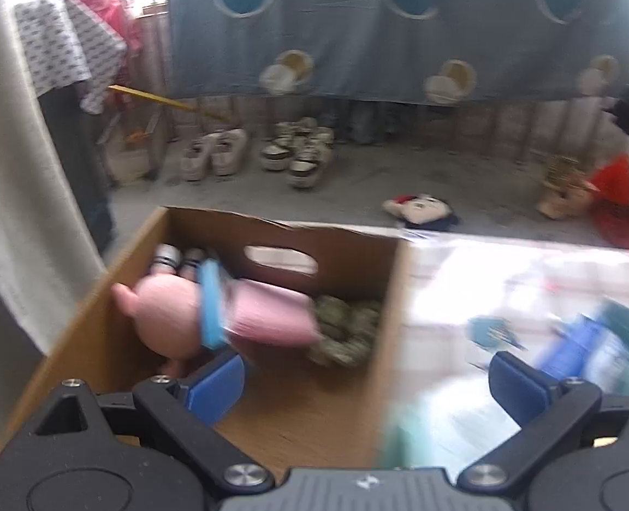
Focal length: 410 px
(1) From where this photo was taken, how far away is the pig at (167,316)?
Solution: approximately 37.7 cm
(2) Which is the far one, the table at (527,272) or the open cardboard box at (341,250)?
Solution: the table
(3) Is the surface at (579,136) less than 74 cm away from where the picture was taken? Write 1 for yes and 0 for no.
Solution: 0
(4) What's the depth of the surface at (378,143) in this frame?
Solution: approximately 155.9 cm
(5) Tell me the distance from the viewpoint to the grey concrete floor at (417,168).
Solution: approximately 143.9 cm
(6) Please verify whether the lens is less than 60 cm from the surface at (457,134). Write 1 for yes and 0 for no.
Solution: 0
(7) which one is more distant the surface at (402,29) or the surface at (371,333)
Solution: the surface at (402,29)
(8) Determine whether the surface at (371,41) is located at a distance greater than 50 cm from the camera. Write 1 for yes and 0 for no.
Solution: 1
